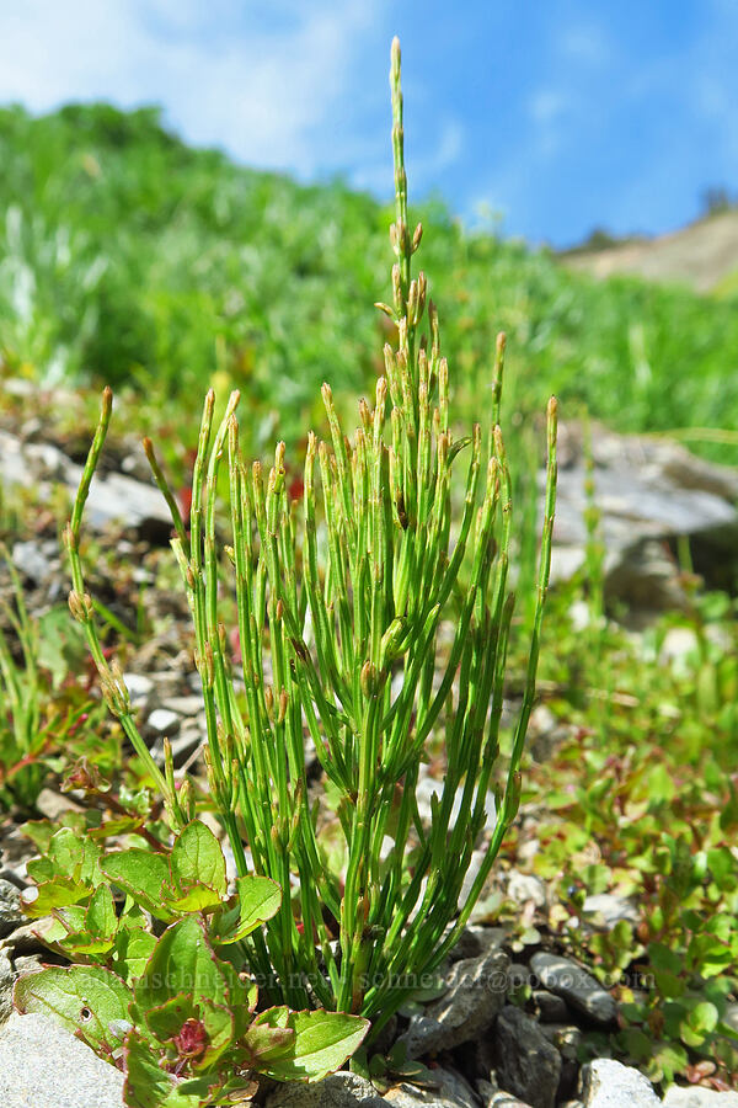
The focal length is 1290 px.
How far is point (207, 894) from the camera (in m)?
0.250
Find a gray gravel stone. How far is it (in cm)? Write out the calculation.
Location: (461, 1005)
Endpoints: (411, 1056), (507, 957)
Span in the image = sqrt((507 - 411)^2 + (1056 - 957)^2) = 138 px
Real span: about 3.1 cm
Depth = focal length * real span / span in the image = 1290 * 3.1 / 138 = 29.0 cm
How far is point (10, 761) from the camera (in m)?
0.343
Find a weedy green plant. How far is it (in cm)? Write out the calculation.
Location: (352, 669)
Endpoints: (330, 1008), (396, 48)
Span in the image = sqrt((396 - 330)^2 + (1008 - 48)^2) = 962 px
Real span: about 19.2 cm
Depth = focal length * real span / span in the image = 1290 * 19.2 / 962 = 25.7 cm
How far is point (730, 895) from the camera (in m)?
0.343
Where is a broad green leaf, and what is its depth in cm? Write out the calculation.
Location: (78, 1000)
Endpoints: (16, 983), (128, 1016)
Span in the image = sqrt((128 - 16)^2 + (1016 - 983)^2) = 117 px
Real span: about 2.3 cm
Depth = focal length * real span / span in the image = 1290 * 2.3 / 117 = 25.4 cm
